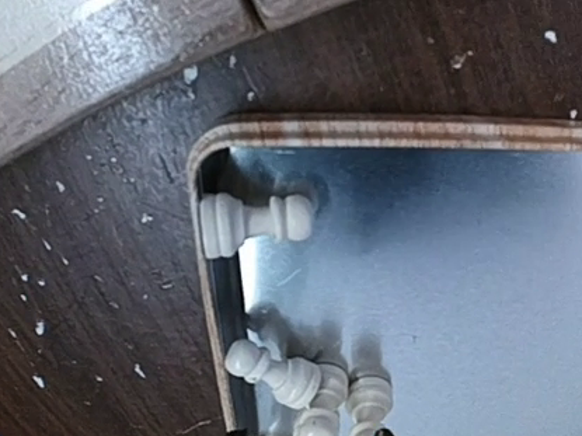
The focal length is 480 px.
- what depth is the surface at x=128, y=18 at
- Roughly 0.084 m.
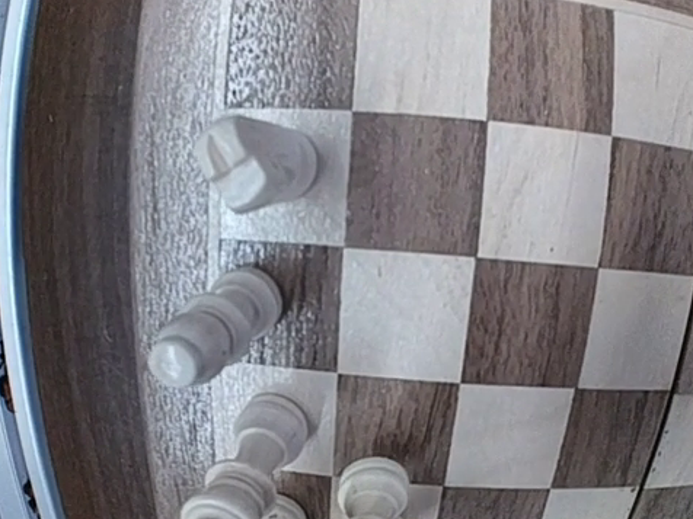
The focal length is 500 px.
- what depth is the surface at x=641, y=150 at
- Roughly 0.098 m.
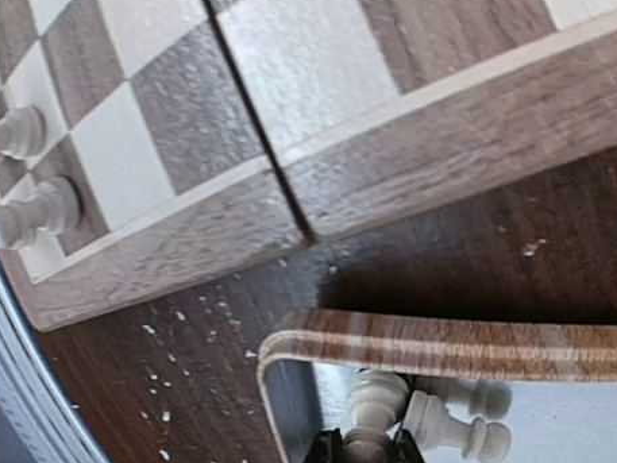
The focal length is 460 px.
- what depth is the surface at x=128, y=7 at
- Roughly 0.093 m.
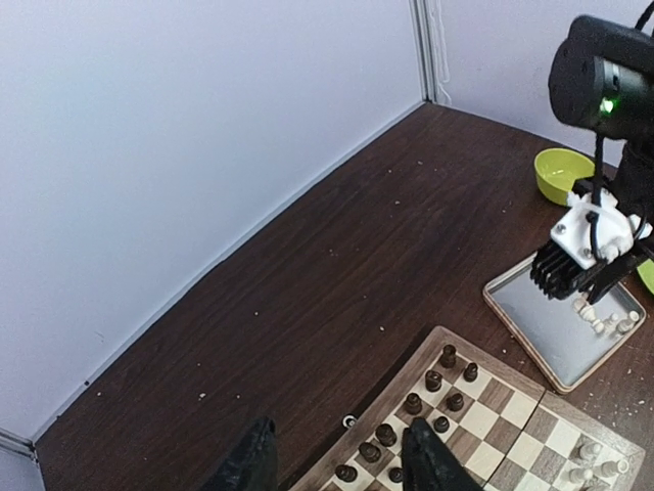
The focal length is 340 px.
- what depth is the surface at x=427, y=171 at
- Roughly 0.585 m.
